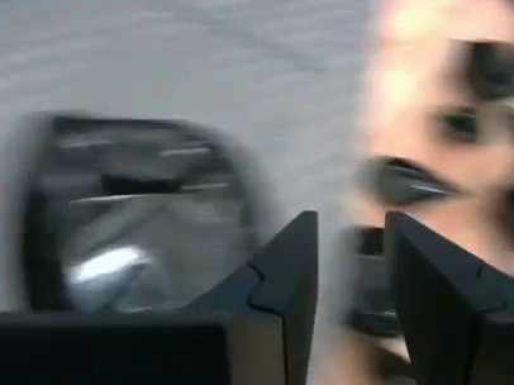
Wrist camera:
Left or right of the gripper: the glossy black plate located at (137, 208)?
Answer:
In the photo, the glossy black plate located at (137, 208) is found to the left of the gripper.
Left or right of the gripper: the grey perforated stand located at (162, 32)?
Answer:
In the photo, the grey perforated stand located at (162, 32) is found to the left of the gripper.
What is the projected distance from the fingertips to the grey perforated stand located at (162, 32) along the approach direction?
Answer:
The along-axis distance from the fingertips to the grey perforated stand located at (162, 32) works out to 29 centimetres.
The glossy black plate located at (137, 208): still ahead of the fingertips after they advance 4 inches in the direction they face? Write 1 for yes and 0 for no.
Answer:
1
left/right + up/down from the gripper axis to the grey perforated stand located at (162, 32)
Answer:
To center the grey perforated stand located at (162, 32) on the tool axis, the gripper moves 15 centimetres to the left and 4 centimetres up.
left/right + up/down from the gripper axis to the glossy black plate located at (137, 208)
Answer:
The alignment correction needed for the glossy black plate located at (137, 208) in gripper coordinates is 14 centimetres to the left and 8 centimetres down.
